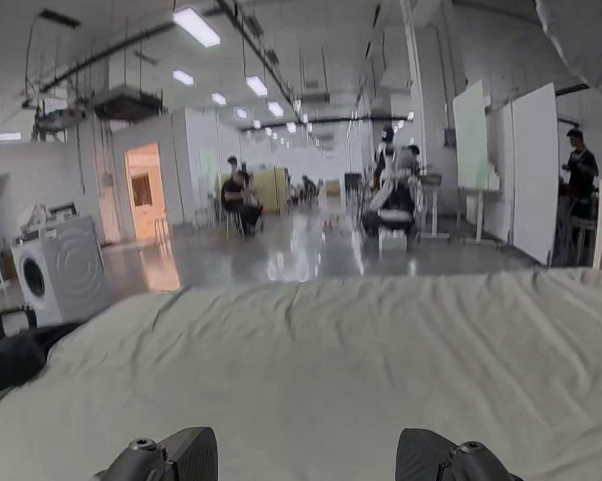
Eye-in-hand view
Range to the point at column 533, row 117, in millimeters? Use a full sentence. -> Measured from the camera, the point at column 533, row 117 is 2312 millimeters away.
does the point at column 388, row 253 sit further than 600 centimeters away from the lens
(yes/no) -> no
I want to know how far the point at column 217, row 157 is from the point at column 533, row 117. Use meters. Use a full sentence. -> The point at column 217, row 157 and the point at column 533, row 117 are 6.885 meters apart.
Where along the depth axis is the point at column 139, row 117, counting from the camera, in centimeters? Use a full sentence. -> The point at column 139, row 117 appears at a camera distance of 637.3 centimeters.
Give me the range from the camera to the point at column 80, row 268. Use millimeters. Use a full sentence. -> In camera coordinates, the point at column 80, row 268 has a depth of 1981 millimeters.
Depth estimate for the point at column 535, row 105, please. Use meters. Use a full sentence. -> Looking through the camera, the point at column 535, row 105 is about 2.228 meters away.
